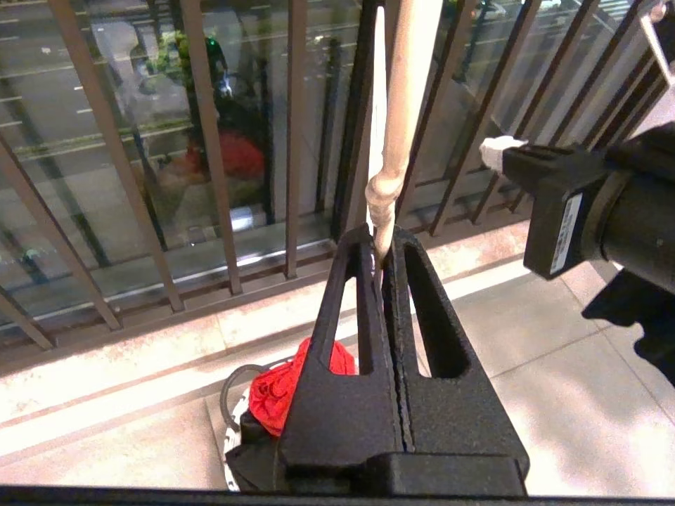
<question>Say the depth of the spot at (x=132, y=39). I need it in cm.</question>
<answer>Close to 56.2 cm.</answer>
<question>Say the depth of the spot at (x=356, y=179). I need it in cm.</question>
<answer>Close to 91.2 cm.</answer>
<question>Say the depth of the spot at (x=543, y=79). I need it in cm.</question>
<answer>Close to 91.6 cm.</answer>
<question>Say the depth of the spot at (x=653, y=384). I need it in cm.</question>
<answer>Close to 139.3 cm.</answer>
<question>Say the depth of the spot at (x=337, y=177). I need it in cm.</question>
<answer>Close to 94.3 cm.</answer>
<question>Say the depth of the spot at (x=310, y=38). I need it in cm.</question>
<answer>Close to 66.2 cm.</answer>
